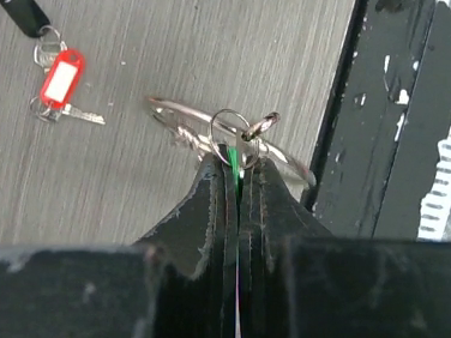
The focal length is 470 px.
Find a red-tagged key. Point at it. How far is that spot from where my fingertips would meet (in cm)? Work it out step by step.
Where the fingertips would meet: pixel (241, 163), depth ≈ 14.9 cm
Red-tagged key: pixel (62, 79), depth ≈ 36.5 cm
Forward = object depth - fingertip depth = 36.5 - 14.9 = 21.6 cm
Right of the fingertips ≈ -14.3 cm
Down from the fingertips ≈ -3.8 cm
Straight-line distance = √(forward² + right² + down²) = √(21.6² + (-14.3)² + (-3.8)²) = 26.2 cm
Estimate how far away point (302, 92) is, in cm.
40.0
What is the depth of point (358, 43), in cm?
40.3
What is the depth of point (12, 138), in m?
0.37
